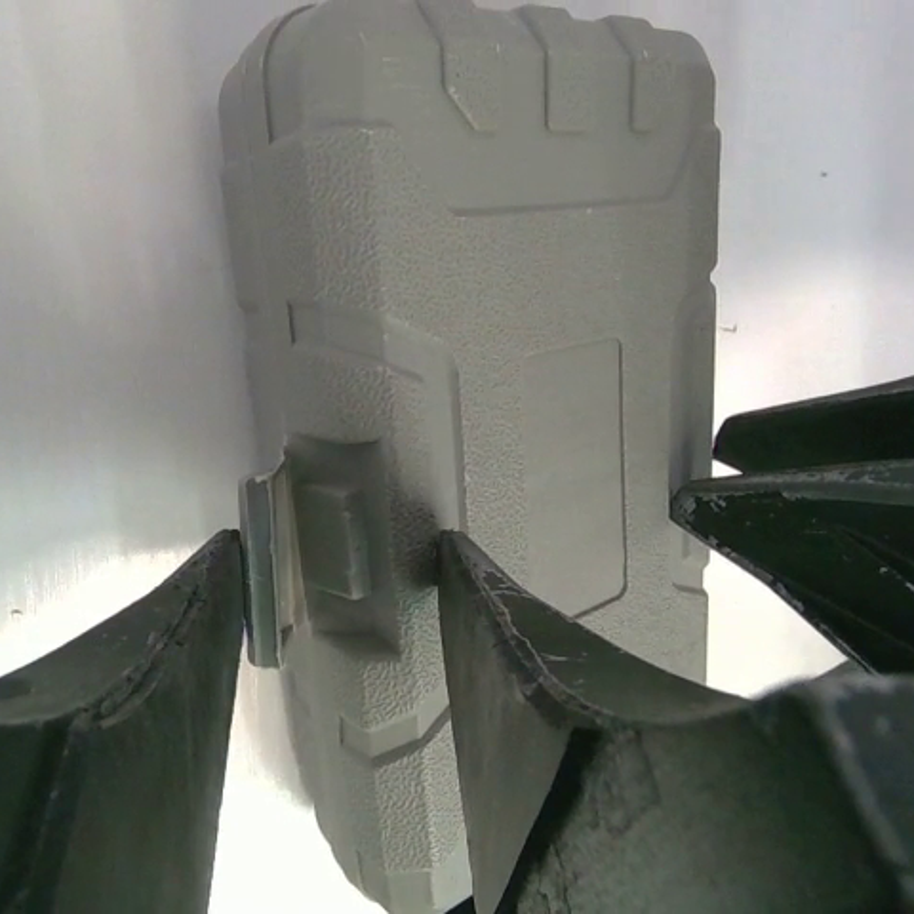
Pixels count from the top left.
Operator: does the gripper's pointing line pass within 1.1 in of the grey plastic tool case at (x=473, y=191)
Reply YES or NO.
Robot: NO
